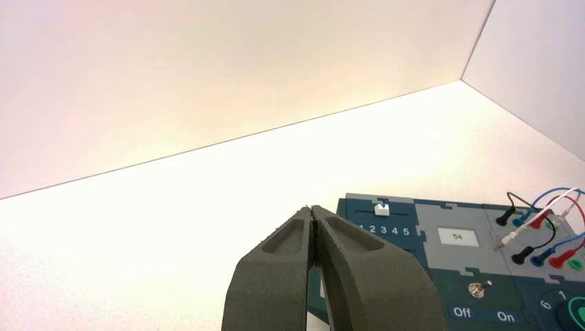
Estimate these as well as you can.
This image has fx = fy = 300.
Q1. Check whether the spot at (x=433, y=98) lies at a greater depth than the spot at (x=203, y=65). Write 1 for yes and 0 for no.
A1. 1

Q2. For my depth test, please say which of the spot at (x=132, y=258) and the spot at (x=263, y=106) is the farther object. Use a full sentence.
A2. Of the spot at (x=132, y=258) and the spot at (x=263, y=106), the camera is farther from the spot at (x=263, y=106).

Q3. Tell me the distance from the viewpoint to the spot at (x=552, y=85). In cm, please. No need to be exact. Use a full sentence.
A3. From the lens, the spot at (x=552, y=85) is about 64cm away.

